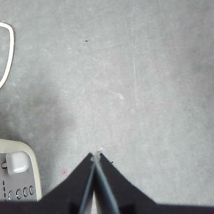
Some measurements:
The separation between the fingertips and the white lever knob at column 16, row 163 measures 8 inches.
